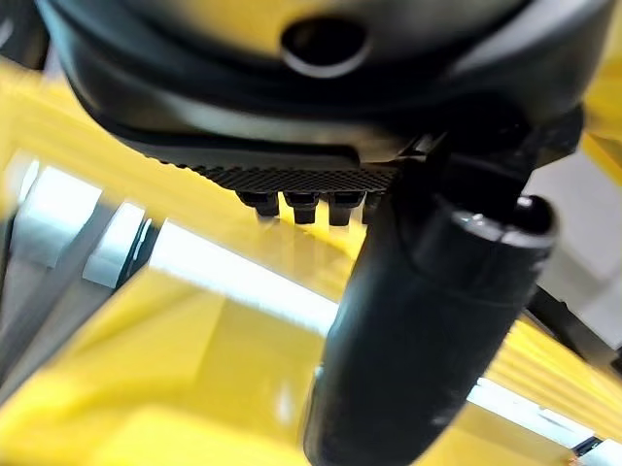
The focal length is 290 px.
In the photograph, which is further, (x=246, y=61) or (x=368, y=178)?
(x=368, y=178)

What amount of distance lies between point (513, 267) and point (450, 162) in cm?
2.4

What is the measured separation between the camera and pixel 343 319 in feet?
0.26

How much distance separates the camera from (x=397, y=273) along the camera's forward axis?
67mm

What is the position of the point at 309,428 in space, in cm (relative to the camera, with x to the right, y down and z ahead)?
(-0.5, 5.9, 9.6)

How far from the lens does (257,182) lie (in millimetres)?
90

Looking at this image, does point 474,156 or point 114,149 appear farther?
point 114,149

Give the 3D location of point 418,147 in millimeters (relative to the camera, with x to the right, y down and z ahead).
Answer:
(20, -21, 63)

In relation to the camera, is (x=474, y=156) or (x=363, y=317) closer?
(x=474, y=156)

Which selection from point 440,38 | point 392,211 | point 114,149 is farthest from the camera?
point 114,149

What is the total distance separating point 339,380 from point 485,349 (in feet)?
0.13

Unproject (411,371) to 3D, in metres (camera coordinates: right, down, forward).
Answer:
(0.022, 0.031, 0.074)

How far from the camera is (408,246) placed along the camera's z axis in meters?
0.07

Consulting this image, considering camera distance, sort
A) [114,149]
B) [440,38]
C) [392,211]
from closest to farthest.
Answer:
[440,38]
[392,211]
[114,149]

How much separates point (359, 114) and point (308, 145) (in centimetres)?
1.3

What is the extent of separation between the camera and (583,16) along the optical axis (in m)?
0.04

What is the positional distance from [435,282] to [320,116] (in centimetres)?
4.2

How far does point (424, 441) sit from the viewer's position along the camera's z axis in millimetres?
80

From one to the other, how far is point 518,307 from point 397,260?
0.03 meters

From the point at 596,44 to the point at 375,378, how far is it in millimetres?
81

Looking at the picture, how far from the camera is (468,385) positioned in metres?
0.07

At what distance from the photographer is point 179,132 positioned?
0.06m

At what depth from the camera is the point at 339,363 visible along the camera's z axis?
8.4 centimetres
